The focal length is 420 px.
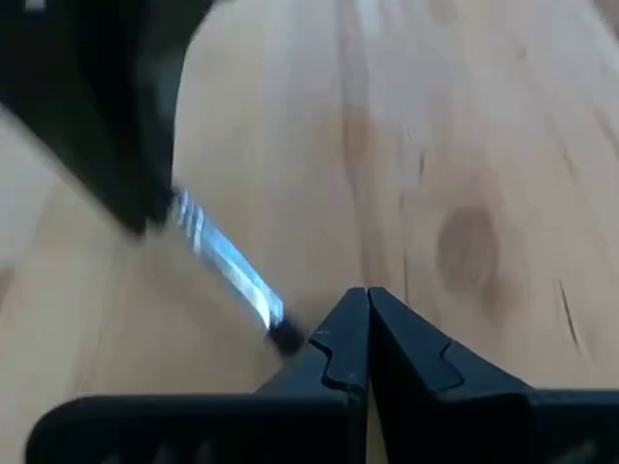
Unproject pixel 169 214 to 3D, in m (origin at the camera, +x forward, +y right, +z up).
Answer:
(0.138, -0.045, 0.006)

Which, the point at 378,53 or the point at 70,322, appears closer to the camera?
the point at 70,322

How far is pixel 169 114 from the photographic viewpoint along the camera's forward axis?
12.2 cm

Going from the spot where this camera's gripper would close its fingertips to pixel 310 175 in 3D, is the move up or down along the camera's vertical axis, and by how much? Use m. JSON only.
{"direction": "up", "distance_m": 0.037}

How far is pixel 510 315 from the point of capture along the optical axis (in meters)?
0.094

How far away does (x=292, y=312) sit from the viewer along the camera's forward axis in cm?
11.2

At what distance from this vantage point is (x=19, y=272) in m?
0.148

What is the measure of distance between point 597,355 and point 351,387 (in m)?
0.059

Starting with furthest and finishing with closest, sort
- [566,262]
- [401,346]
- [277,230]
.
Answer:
1. [277,230]
2. [566,262]
3. [401,346]

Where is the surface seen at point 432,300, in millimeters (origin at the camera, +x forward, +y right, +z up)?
(103, 31, -17)

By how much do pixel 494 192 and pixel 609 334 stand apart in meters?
0.046

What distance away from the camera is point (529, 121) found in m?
0.124

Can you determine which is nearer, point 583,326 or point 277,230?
point 583,326

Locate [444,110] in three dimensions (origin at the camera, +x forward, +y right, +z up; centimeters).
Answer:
(13.4, 4.4, 4.0)

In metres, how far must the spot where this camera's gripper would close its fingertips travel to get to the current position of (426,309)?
0.014

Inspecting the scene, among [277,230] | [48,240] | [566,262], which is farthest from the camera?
[48,240]

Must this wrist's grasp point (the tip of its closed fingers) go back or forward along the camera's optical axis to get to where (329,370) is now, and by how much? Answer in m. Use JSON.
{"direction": "back", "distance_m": 0.045}

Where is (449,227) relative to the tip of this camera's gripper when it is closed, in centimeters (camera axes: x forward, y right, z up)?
(0.3, 2.1, 2.0)

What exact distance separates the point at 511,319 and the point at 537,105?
0.073m

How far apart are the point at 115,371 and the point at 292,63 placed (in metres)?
0.128

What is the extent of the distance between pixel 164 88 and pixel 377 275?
0.251 feet

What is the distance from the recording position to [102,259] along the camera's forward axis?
0.463 feet

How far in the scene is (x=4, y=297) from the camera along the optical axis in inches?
5.68

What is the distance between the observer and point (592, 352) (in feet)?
0.274

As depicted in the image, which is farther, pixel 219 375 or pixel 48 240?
pixel 48 240

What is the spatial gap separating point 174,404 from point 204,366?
0.265 feet

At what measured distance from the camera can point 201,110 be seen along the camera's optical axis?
0.171 metres
